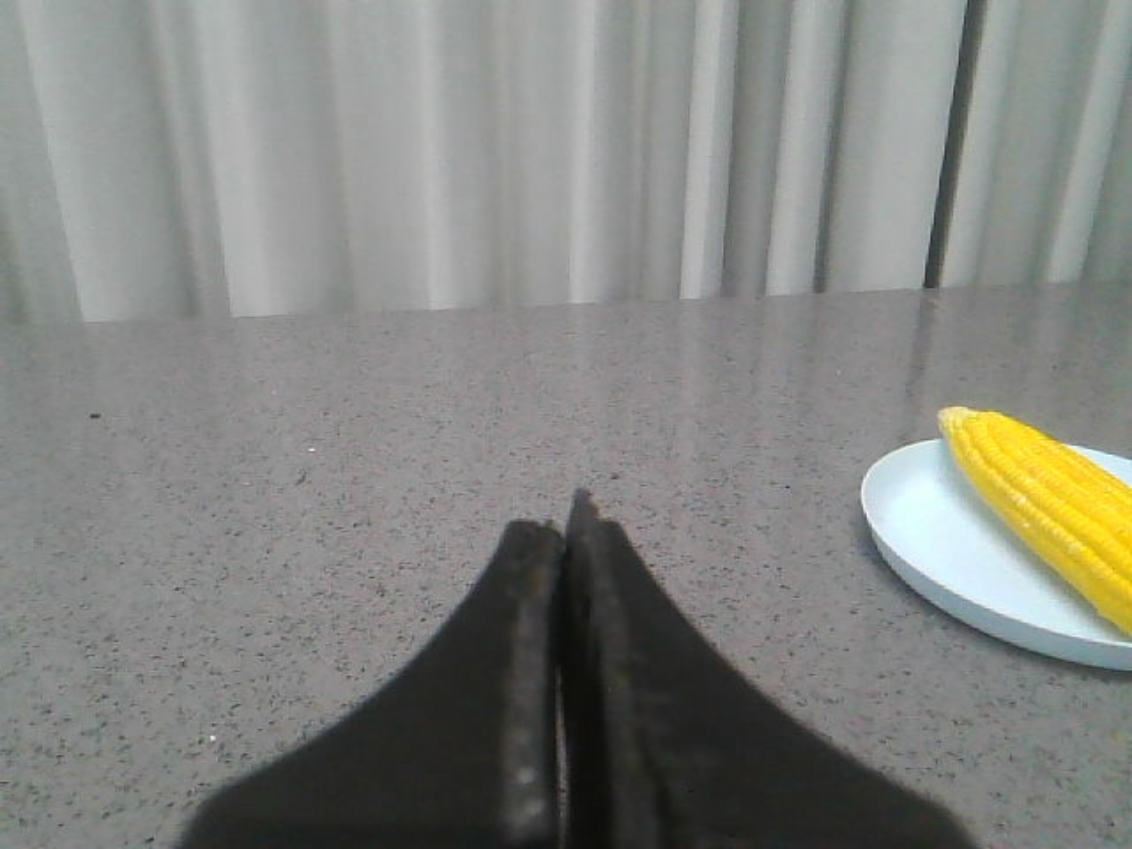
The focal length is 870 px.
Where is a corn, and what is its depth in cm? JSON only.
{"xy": [1067, 508], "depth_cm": 39.5}
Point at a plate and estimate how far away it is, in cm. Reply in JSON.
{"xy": [938, 535], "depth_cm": 43.9}
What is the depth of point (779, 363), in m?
0.666
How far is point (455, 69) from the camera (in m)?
0.727
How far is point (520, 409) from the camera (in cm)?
58.9
